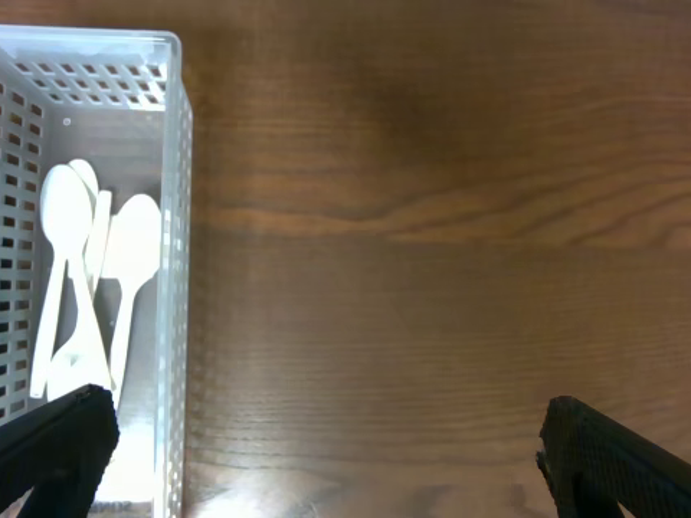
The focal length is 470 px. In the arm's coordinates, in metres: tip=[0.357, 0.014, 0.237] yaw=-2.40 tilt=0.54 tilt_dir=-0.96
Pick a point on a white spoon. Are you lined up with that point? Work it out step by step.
White spoon: pixel (133, 251)
Where the gripper would land: (301, 339)
Gap right in the picture: about -0.120 m
Gap up in the picture: about 0.063 m
Picture right, in the arm's axes = (cos(yaw), sin(yaw)) = (cos(-2.40), sin(-2.40)) = (-0.737, -0.675)
Picture up, in the arm's axes = (-sin(yaw), cos(yaw)) = (0.675, -0.737)
Move = gap right * picture right + gap up * picture up = -0.120 * (-0.737, -0.675) + 0.063 * (0.675, -0.737) = (0.131, 0.035) m
New position = tip + move = (0.357, 0.014) + (0.131, 0.035) = (0.488, 0.049) m
Length of the move = sqrt(0.131^2 + 0.035^2) = 0.136 m
Lined up (within 0.02 m)? 0.136 >= 0.02, so no
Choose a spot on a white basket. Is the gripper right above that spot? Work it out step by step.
White basket: pixel (62, 94)
Where the gripper would land: (301, 339)
Gap right in the picture: about -0.167 m
Gap up in the picture: about 0.169 m
Picture right, in the arm's axes = (cos(yaw), sin(yaw)) = (cos(-2.40), sin(-2.40)) = (-0.737, -0.675)
Picture up, in the arm's axes = (-sin(yaw), cos(yaw)) = (0.675, -0.737)
Move = gap right * picture right + gap up * picture up = -0.167 * (-0.737, -0.675) + 0.169 * (0.675, -0.737) = (0.237, -0.012) m
New position = tip + move = (0.357, 0.014) + (0.237, -0.012) = (0.594, 0.002) m
Length of the move = sqrt(0.237^2 + (-0.012)^2) = 0.237 m
Lined up (within 0.02 m)? 0.237 >= 0.02, so no
